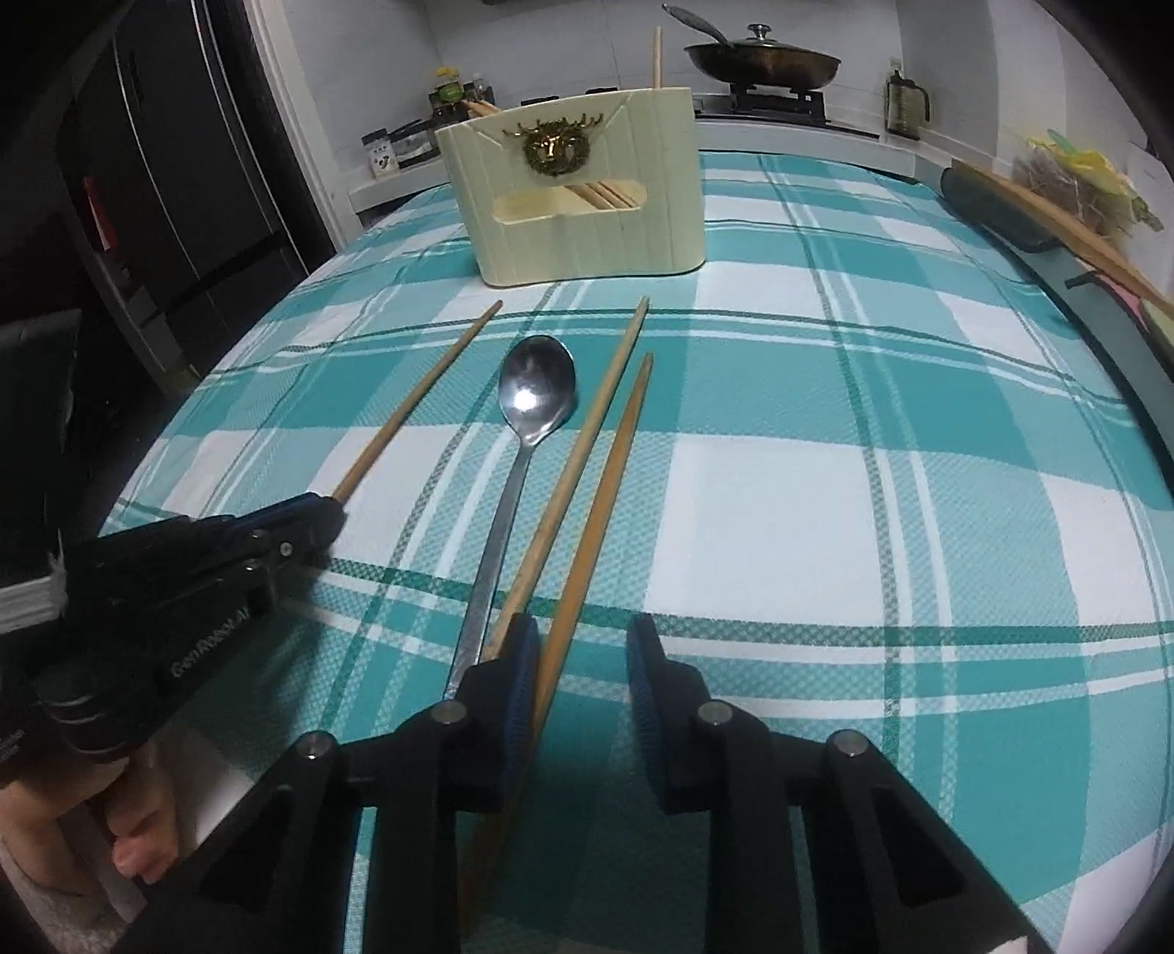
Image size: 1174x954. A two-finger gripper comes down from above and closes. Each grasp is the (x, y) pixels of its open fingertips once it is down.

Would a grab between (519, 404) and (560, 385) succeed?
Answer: No

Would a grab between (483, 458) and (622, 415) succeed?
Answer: No

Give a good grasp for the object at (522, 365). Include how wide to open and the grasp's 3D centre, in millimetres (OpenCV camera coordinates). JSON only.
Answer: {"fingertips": [[477, 414], [602, 375]], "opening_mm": 57, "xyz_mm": [-18, -49, 192]}

